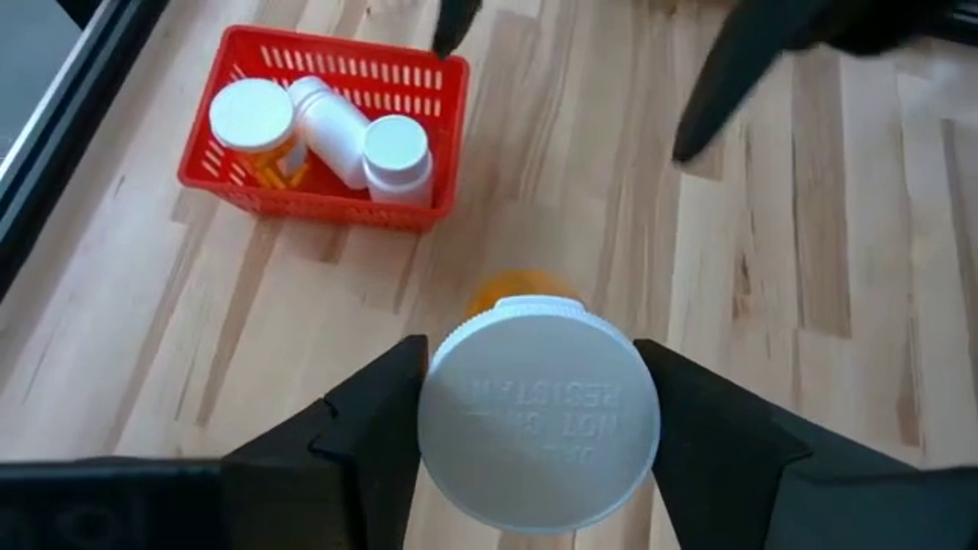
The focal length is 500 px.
the basket at (x=320, y=199) left/right of gripper: Left
camera depth of the basket at (x=320, y=199): 28.9 cm
